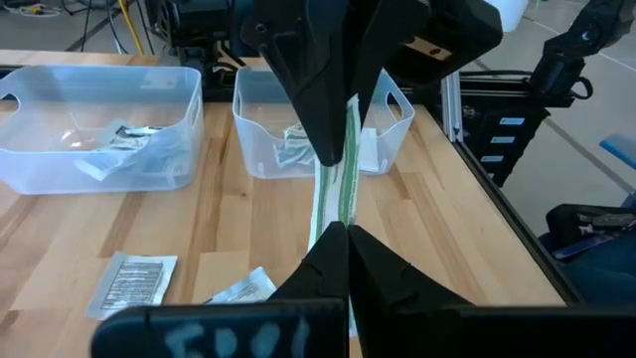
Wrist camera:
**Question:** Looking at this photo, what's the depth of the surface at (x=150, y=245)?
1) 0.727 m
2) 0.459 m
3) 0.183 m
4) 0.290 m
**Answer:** 4

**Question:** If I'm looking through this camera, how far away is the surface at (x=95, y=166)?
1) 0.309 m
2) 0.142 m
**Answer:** 1

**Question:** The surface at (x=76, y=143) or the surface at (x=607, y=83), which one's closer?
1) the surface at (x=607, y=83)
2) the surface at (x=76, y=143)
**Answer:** 2

